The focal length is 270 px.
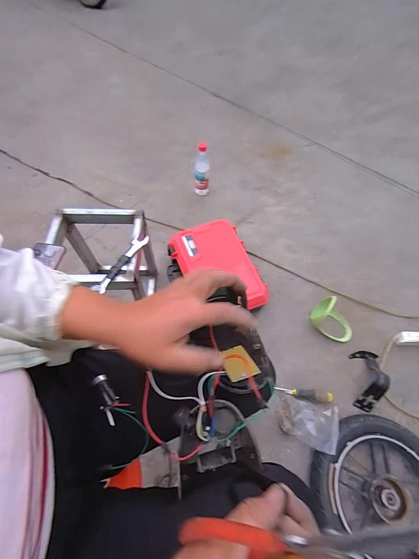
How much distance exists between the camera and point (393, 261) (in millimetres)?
1136

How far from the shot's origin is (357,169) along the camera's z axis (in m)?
1.52

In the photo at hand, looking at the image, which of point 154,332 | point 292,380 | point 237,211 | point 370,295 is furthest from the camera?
point 237,211

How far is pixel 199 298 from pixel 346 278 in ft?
3.20

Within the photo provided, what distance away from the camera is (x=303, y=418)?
76.5cm

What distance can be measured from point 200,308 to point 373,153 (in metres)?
1.80

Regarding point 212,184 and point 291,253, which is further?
point 212,184

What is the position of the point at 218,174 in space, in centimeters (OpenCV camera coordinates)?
(4.7, -55.6, 142.8)

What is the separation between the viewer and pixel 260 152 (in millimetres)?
1503

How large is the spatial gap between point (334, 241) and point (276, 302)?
17.13 inches

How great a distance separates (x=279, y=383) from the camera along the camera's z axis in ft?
2.78

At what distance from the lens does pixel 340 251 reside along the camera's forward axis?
1.16 meters

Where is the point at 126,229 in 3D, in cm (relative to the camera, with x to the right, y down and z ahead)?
(-33.2, -20.1, 108.1)

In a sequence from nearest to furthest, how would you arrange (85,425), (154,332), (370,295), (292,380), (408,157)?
1. (154,332)
2. (85,425)
3. (292,380)
4. (370,295)
5. (408,157)

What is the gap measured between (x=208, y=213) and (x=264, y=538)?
1.21 m

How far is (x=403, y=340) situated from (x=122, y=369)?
3.004 ft

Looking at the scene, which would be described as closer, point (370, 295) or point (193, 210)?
point (370, 295)

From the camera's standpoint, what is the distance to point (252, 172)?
1421 mm

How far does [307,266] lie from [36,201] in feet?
4.11

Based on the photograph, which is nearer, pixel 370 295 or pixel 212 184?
pixel 370 295

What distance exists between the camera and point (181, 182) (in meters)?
1.39

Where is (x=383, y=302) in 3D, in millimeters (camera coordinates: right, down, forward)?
(674, 91, 1042)

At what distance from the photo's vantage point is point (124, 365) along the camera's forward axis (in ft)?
1.37
